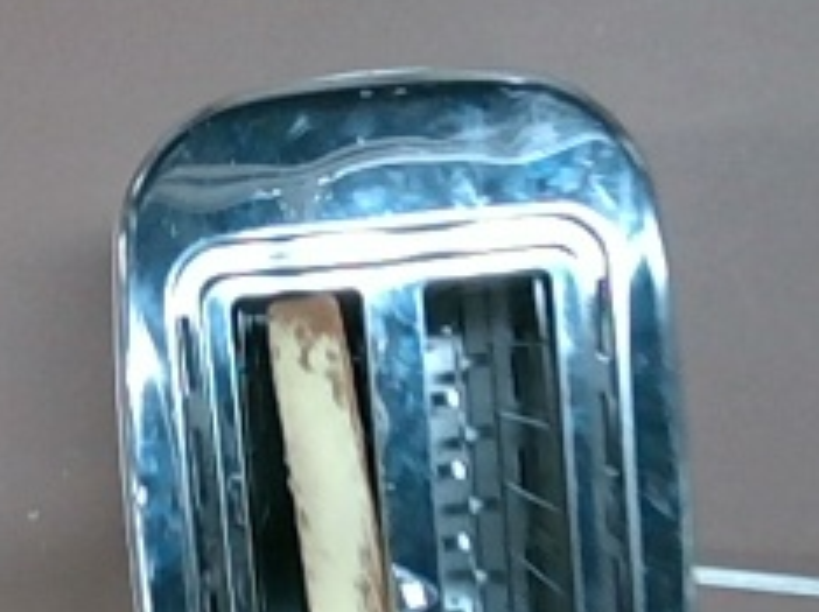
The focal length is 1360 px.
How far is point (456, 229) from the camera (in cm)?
36.4
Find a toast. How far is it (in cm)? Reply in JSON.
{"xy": [334, 536], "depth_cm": 36.6}
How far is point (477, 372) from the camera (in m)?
0.47
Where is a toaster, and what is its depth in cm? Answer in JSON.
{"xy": [404, 564], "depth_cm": 37.5}
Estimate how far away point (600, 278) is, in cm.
36.8
